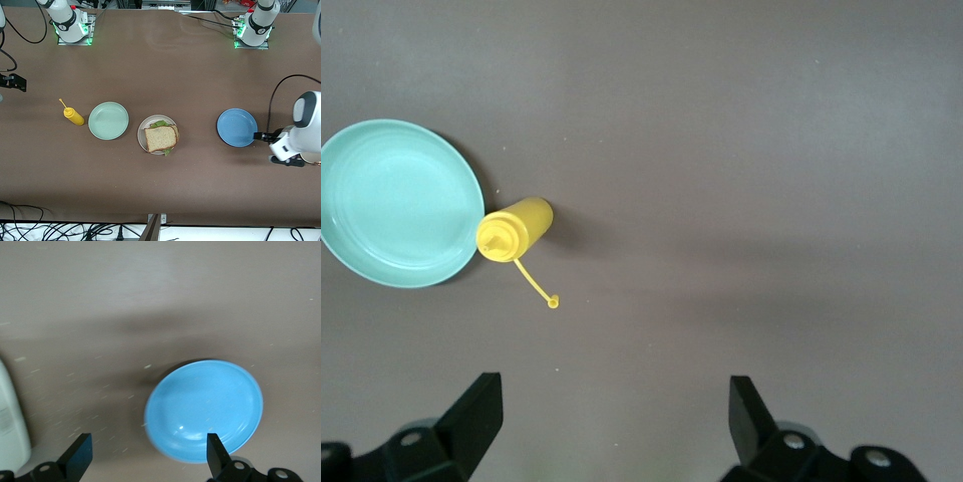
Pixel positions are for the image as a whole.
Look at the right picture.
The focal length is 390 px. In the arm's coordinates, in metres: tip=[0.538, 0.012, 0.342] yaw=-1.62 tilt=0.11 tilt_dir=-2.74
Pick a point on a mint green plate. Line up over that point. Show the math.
Mint green plate: at (397, 203)
Going straight down, the gripper lands at: (619, 231)
Error right in the image ≈ -0.270 m
Error up in the image ≈ 0.043 m
Image right, in the arm's axes = (cos(yaw), sin(yaw)) = (cos(-1.62), sin(-1.62)) = (-0.049, -0.999)
Image up, in the arm's axes = (-sin(yaw), cos(yaw)) = (0.999, -0.049)
Move = error right · image right + error up · image up = -0.270 · (-0.049, -0.999) + 0.043 · (0.999, -0.049) = (0.056, 0.268) m
Target = tip + move = (0.538, 0.012) + (0.056, 0.268) = (0.594, 0.280) m
Length of the move = √(0.056² + 0.268²) = 0.274 m
Lined up before the move (within 0.02 m)? 0.274 ≥ 0.02, so no
